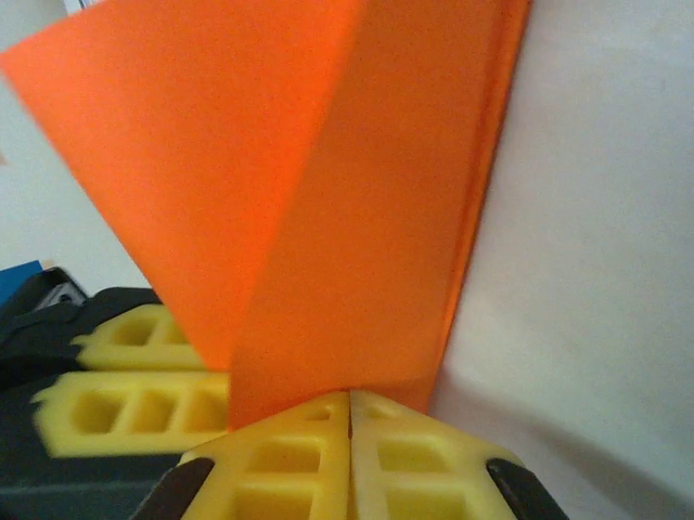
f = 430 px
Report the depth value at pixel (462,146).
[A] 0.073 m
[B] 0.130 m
[A] 0.073 m
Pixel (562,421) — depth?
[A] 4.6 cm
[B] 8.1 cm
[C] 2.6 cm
[B] 8.1 cm
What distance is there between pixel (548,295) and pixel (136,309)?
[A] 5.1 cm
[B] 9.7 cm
[B] 9.7 cm
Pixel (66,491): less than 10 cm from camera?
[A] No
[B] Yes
[B] Yes
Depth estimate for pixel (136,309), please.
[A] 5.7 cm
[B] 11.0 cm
[B] 11.0 cm
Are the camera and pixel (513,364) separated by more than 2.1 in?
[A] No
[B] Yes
[B] Yes
